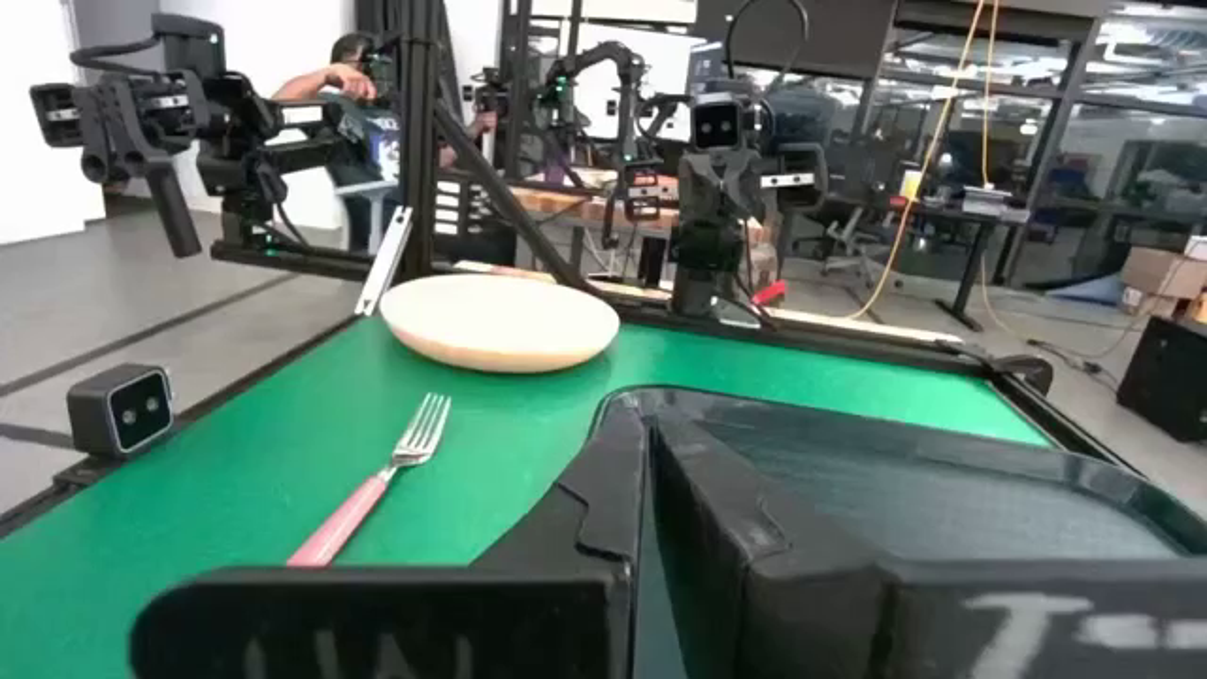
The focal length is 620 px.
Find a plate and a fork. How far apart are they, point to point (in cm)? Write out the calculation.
Plate: at (493, 323), depth ≈ 69.3 cm
Fork: at (417, 444), depth ≈ 44.6 cm
Gap across the image ≈ 9.4 cm
Depth gap = 69.3 - 44.6 = 24.7 cm
Straight-line distance = sqrt(gap across the image^2 + depth gap^2) = sqrt(9.4^2 + 24.7^2) = 26.4 cm
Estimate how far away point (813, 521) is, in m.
0.07
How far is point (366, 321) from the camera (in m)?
0.69
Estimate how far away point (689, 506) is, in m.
0.08
